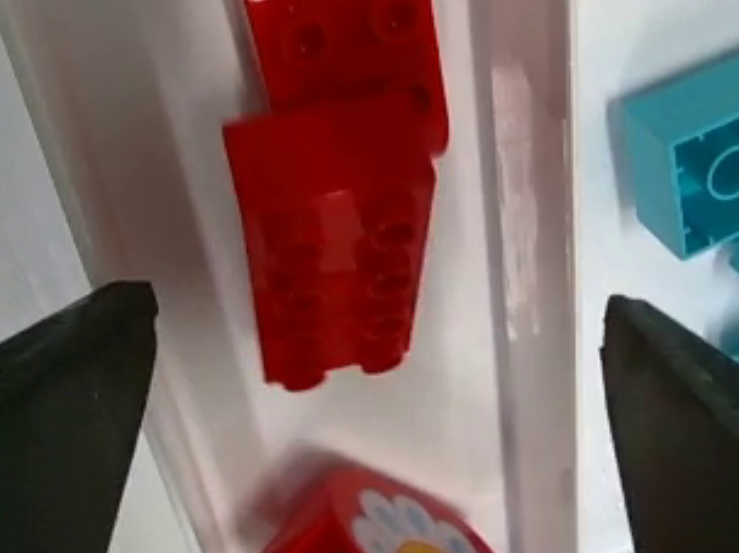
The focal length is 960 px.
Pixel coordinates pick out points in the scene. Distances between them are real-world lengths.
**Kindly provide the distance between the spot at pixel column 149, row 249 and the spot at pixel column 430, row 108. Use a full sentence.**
The distance separating the spot at pixel column 149, row 249 and the spot at pixel column 430, row 108 is roughly 64 mm.

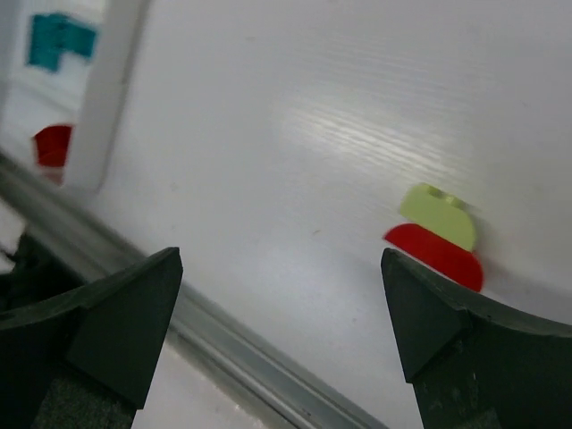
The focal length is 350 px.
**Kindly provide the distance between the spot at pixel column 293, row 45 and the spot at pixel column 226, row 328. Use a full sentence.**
The distance separating the spot at pixel column 293, row 45 and the spot at pixel column 226, row 328 is roughly 259 mm.

